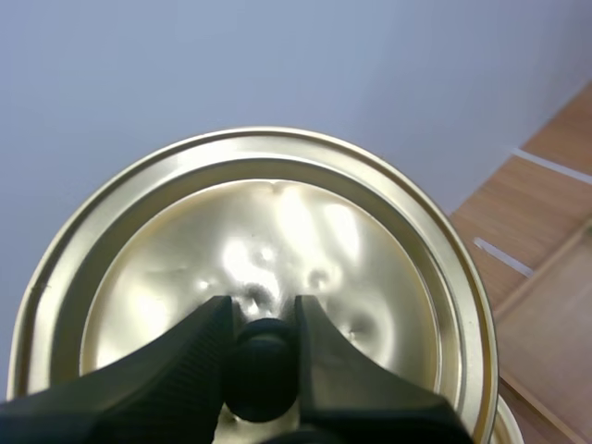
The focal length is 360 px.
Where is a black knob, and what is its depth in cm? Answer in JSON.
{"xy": [260, 369], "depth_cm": 11.5}
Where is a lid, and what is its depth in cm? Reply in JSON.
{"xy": [262, 216], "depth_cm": 14.6}
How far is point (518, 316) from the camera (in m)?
0.43
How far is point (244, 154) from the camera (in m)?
0.14
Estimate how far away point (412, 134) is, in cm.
41.6
